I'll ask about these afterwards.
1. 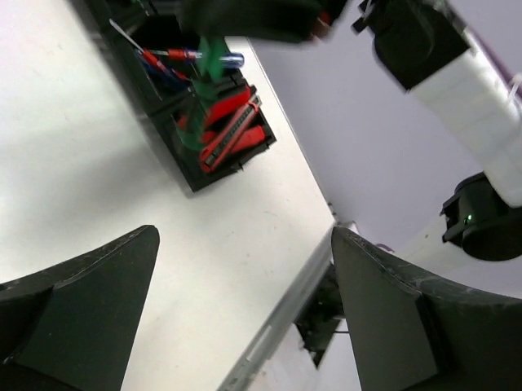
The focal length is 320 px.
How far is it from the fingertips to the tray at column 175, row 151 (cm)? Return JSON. {"estimate_cm": 33.0}
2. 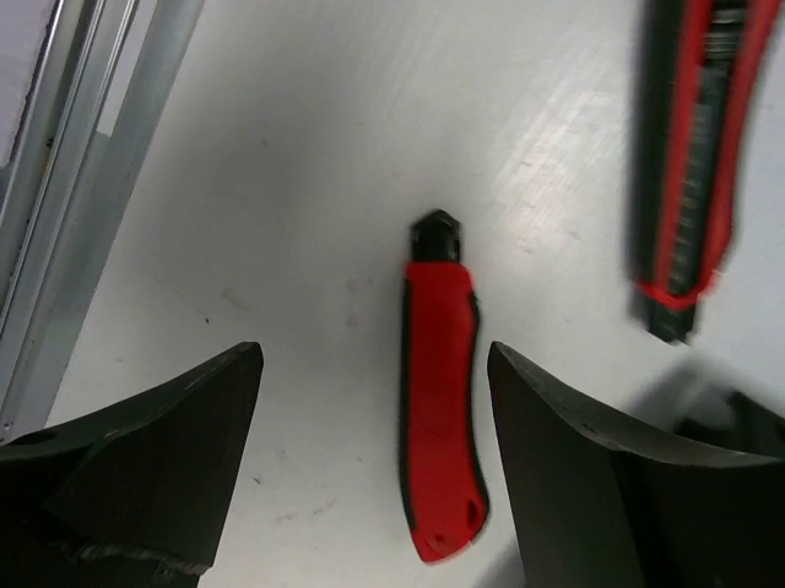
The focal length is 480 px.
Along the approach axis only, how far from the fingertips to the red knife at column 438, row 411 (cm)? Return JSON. {"estimate_cm": 1.0}
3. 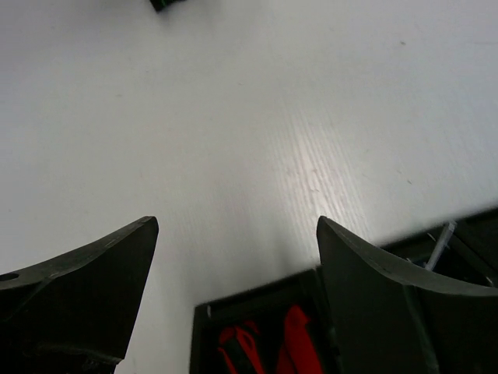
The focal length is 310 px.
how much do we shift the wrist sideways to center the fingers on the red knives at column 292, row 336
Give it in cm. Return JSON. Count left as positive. {"left_cm": -4.4}
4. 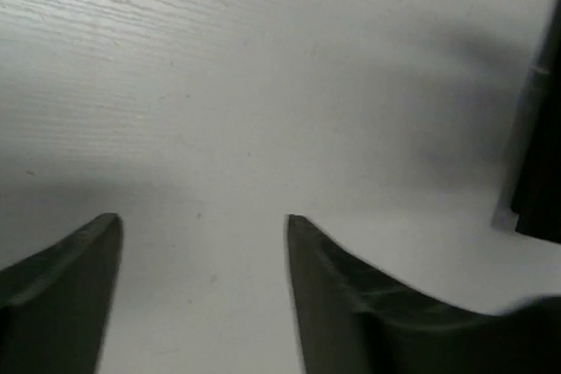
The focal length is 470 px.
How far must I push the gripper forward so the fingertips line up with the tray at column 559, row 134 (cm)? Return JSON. {"estimate_cm": 16.7}
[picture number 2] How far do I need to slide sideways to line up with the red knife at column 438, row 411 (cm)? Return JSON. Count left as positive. {"left_cm": -2.5}
